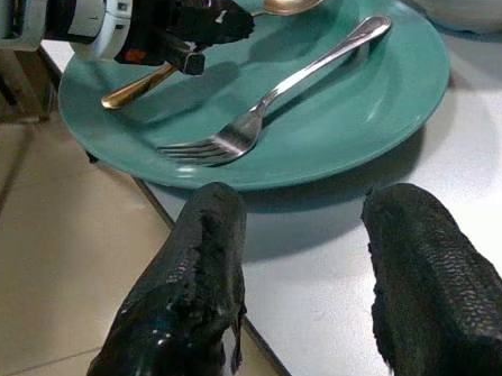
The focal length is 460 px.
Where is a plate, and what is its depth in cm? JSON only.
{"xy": [365, 101], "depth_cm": 26.9}
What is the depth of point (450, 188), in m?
0.23
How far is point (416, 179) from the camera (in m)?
0.23
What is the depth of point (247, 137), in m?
0.25
